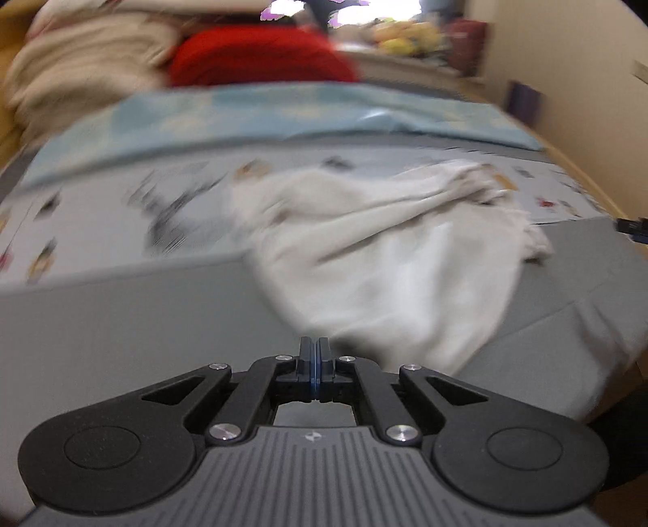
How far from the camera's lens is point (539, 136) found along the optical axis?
953mm

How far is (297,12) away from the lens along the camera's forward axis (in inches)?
27.75

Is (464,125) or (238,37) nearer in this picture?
(238,37)

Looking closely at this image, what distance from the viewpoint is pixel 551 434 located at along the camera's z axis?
4.7cm

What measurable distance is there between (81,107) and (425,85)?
1540 mm

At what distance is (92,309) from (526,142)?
1.371 meters

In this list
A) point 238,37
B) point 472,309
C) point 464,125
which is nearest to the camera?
point 472,309

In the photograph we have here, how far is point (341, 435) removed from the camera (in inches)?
2.36

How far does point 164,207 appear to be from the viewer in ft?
1.492

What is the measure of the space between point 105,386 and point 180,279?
16.6cm

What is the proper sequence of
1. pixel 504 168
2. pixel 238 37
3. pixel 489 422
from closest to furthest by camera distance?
pixel 489 422, pixel 238 37, pixel 504 168

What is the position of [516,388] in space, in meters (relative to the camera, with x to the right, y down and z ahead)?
(0.241, 0.140, 0.284)

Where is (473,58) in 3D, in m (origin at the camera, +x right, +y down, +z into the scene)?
(0.860, -1.164, 1.175)

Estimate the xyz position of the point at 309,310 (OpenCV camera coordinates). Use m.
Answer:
(-0.008, 0.045, 0.344)

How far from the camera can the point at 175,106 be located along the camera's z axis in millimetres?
656

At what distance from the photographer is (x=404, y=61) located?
119.4 centimetres

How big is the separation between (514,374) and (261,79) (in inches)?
35.05

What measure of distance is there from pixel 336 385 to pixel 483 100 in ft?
5.835

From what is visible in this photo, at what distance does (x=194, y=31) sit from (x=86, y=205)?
629 millimetres

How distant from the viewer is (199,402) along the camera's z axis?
72mm

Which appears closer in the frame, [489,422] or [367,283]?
[489,422]

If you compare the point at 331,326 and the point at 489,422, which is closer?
the point at 489,422

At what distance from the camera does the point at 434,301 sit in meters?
0.364
